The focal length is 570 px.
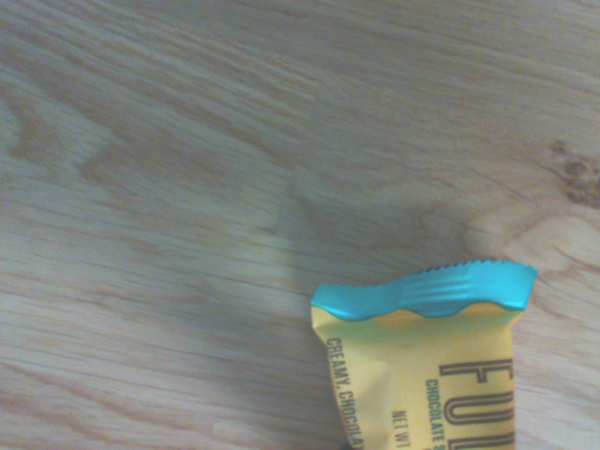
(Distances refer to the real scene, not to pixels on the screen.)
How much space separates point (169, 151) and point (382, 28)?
0.238ft

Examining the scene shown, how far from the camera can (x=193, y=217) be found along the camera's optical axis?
15.7cm

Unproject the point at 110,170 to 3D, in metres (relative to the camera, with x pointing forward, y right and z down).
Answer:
(0.157, -0.052, -0.014)

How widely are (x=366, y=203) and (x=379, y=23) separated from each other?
2.14 inches

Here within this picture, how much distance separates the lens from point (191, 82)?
0.162m

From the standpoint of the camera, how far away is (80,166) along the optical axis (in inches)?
6.16

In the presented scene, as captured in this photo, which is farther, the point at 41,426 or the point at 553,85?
the point at 553,85

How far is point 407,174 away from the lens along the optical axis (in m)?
0.164

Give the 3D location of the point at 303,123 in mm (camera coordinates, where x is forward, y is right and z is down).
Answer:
(163, 1, -28)

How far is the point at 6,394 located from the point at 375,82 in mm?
131

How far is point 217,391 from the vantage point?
0.152 meters

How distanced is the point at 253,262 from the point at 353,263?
28 millimetres

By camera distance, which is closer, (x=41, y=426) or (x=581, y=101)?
(x=41, y=426)

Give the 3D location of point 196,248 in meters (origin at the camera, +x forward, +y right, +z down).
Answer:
(0.156, -0.029, 0.008)

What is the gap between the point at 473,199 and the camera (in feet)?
0.540

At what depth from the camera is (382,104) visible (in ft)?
0.545

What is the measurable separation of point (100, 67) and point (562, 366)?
15.4cm

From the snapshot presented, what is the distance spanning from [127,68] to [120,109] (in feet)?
0.039

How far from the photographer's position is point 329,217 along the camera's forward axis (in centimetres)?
16.1

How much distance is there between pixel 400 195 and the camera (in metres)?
0.163
